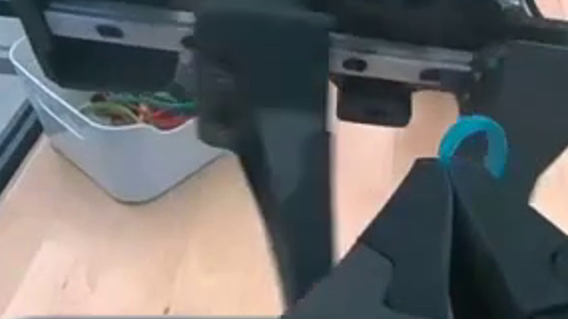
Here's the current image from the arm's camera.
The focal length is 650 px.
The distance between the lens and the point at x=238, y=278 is 45 cm.
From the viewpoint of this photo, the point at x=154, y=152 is 46 cm away.
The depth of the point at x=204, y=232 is 47 cm.
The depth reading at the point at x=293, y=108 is 14 cm.
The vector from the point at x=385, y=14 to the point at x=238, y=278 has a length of 31 cm.
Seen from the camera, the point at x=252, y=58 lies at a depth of 14 cm.
